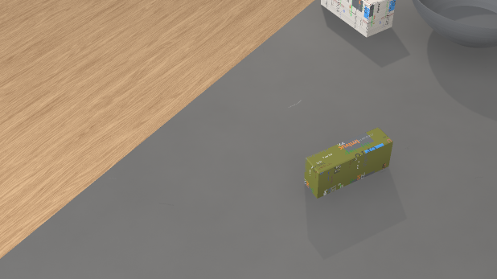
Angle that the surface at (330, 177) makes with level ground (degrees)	90°
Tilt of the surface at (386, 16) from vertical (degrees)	0°
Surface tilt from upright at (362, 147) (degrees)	90°
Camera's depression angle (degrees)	44°
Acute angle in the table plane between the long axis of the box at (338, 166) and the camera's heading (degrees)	65°
